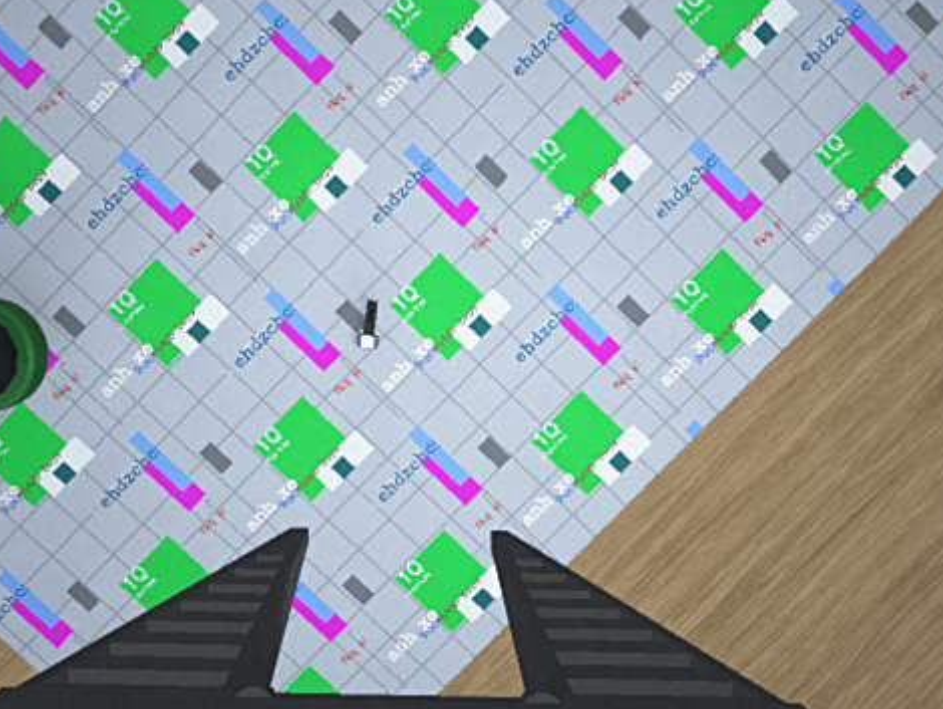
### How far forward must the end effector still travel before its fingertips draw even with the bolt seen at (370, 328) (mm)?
289 mm

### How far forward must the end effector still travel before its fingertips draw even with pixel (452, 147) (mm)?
307 mm

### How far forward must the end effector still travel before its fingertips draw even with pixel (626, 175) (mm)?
309 mm

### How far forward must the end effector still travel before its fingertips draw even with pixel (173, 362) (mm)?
295 mm

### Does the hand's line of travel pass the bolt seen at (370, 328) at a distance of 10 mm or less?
no

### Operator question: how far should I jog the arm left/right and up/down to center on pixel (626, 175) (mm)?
right 177 mm, up 122 mm

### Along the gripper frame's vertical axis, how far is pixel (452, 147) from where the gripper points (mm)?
up 143 mm

